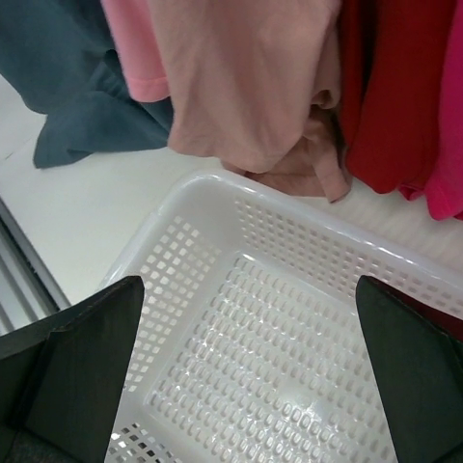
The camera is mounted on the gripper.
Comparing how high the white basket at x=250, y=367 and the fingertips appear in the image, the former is lower.
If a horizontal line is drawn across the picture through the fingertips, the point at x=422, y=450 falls below it.
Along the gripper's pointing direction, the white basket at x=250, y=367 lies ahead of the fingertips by 5.5 cm.
